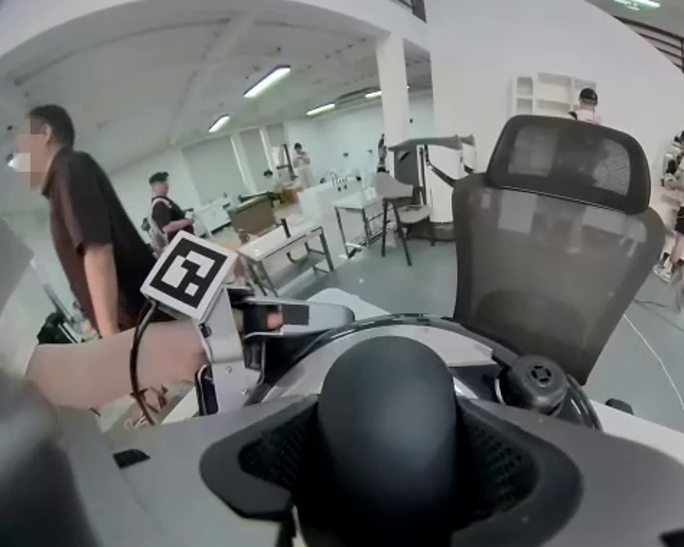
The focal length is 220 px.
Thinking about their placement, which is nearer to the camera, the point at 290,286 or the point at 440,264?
the point at 440,264

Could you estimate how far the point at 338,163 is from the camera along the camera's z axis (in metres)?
6.554

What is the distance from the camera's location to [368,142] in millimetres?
5834

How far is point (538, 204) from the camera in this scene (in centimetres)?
35.3

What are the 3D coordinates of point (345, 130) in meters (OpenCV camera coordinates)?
(-0.033, -4.212, 5.958)

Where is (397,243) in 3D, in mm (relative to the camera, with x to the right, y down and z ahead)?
(662, -374, 2577)

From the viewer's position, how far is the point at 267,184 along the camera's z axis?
20.589ft

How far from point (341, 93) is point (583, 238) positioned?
685.3 centimetres

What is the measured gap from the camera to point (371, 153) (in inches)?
234.79

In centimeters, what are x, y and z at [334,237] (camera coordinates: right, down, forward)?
(-12.1, -52.4, 320.8)

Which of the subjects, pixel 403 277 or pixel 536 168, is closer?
pixel 536 168

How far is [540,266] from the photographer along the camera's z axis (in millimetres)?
383

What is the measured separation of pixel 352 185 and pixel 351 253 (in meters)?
3.110

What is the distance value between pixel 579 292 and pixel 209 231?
6.317 meters

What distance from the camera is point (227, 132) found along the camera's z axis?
5.254 metres

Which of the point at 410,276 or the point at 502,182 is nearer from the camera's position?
the point at 502,182

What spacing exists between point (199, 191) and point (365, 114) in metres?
4.810

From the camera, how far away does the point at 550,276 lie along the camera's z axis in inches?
14.54

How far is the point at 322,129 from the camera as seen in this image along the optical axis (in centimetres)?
624.5

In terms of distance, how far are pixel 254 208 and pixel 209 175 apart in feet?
7.562

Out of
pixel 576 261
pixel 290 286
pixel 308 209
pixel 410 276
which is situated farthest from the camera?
pixel 308 209

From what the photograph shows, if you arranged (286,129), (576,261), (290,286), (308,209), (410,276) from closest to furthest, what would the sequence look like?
(576,261)
(410,276)
(290,286)
(308,209)
(286,129)

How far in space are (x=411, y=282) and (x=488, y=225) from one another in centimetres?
153.7
